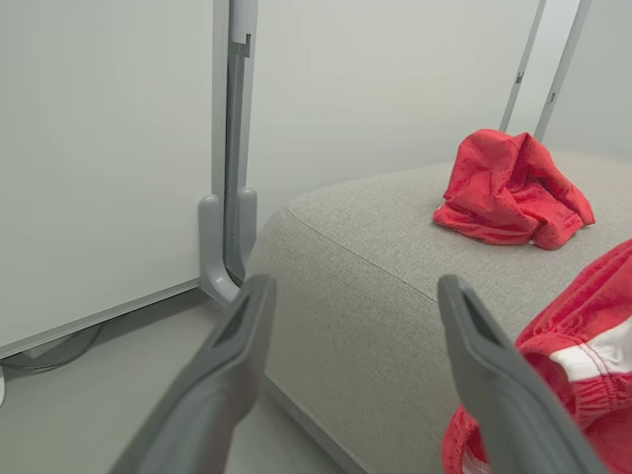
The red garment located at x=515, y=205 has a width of 11.0 cm.
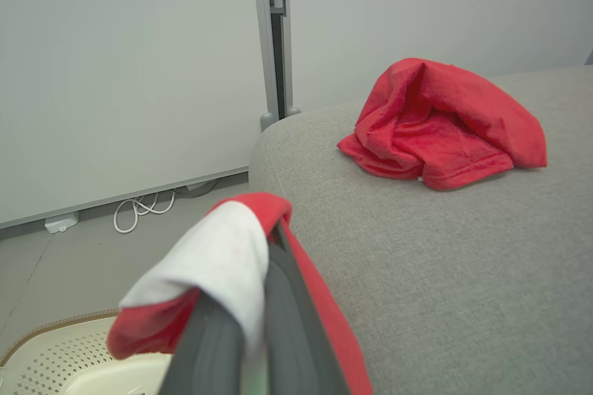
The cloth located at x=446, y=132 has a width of 12.0 cm.
